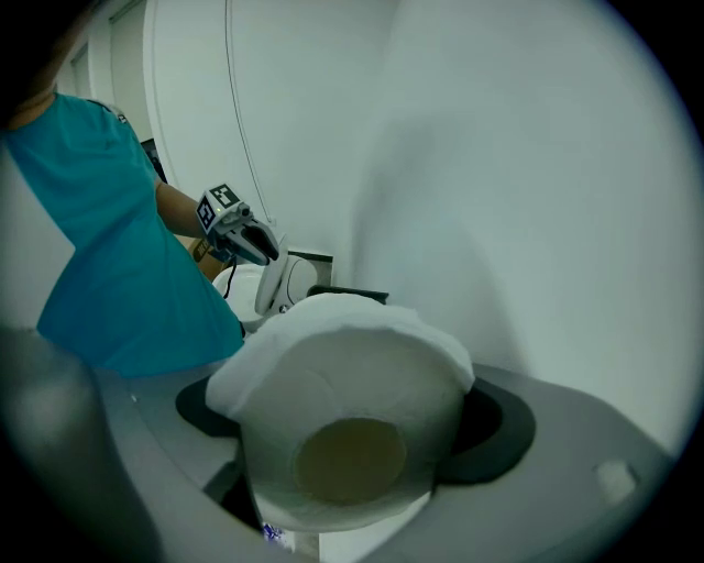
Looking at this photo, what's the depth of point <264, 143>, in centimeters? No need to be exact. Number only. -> 78
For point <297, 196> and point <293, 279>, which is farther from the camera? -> point <297, 196>
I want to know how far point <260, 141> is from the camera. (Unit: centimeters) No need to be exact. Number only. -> 76
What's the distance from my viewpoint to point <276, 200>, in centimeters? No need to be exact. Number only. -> 108
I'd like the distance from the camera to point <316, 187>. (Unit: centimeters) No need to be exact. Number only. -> 101
